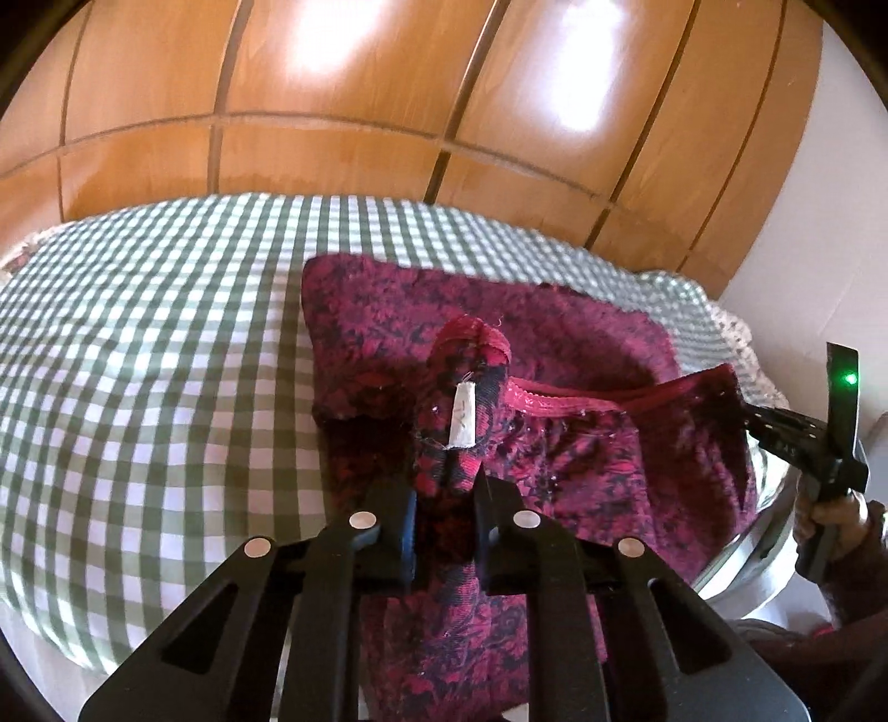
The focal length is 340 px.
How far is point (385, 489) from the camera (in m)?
0.09
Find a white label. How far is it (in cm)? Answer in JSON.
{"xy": [464, 417], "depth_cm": 10.3}
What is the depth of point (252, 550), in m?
0.06
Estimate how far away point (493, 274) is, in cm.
46.4
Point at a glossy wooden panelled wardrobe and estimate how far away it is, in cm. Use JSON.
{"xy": [333, 111], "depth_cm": 40.3}
